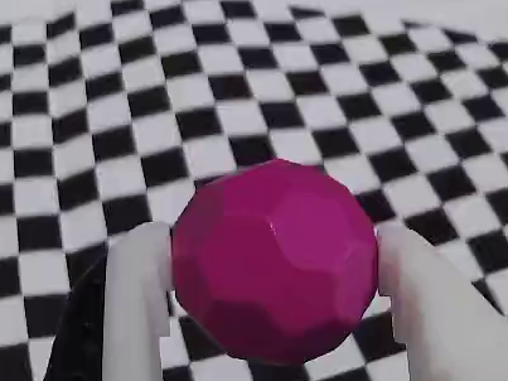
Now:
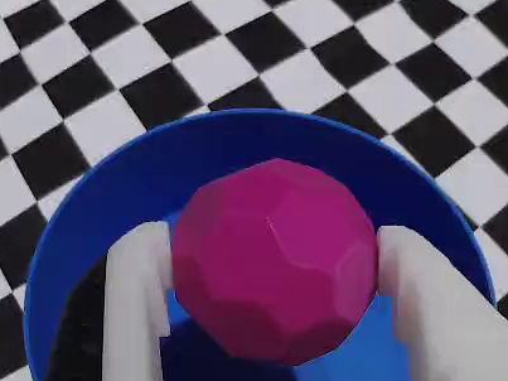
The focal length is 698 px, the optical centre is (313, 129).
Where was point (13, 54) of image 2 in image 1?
hidden
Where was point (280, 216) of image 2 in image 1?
moved
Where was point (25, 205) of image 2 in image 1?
out of view
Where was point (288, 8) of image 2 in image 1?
out of view
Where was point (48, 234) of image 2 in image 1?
out of view
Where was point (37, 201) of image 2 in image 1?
out of view
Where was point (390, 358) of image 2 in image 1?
out of view
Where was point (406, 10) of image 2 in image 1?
out of view
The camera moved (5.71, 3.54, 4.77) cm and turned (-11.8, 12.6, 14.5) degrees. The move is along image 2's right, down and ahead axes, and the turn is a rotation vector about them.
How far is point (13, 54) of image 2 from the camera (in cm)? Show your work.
Same point in image 1: hidden, so can't triangulate
Estimated depth ≈ 21.6 cm
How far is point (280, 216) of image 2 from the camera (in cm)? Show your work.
Same point in image 1: it moved, so can't triangulate
Estimated depth ≈ 11.3 cm
